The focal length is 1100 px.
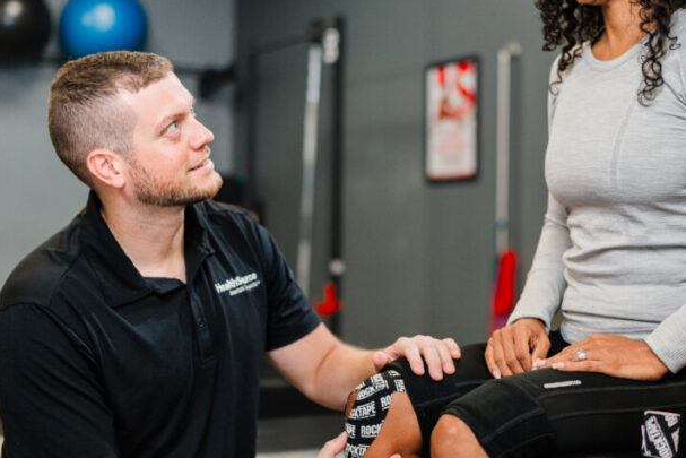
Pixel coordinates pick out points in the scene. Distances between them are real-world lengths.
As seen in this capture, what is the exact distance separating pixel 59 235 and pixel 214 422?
32 centimetres

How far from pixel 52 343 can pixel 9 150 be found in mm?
5151

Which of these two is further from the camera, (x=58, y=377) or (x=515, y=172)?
(x=515, y=172)

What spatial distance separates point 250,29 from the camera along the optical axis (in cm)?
667

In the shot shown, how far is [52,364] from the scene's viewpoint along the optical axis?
135cm

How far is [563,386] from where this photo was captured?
124 cm

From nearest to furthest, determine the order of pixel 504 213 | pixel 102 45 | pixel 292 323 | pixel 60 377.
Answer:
pixel 60 377 → pixel 292 323 → pixel 504 213 → pixel 102 45

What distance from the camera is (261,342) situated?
1613 mm

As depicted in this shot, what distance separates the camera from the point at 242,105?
266 inches

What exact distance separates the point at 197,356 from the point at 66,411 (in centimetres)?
20

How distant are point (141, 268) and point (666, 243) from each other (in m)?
0.69

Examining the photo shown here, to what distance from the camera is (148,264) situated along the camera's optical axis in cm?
150

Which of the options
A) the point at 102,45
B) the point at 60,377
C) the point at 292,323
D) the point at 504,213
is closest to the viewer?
the point at 60,377

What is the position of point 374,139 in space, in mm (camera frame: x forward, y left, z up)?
(5452, -157, 443)

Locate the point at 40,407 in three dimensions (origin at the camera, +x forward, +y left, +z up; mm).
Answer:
(1339, 355, -210)

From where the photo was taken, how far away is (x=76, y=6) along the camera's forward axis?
594 centimetres

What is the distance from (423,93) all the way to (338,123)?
77cm

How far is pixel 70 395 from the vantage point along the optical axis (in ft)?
4.42

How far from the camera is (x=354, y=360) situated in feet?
5.46

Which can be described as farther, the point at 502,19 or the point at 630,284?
the point at 502,19

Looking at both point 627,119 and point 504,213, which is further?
point 504,213

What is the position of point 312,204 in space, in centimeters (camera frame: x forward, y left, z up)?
(593, 16, 13)

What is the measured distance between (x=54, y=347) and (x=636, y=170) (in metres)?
0.74
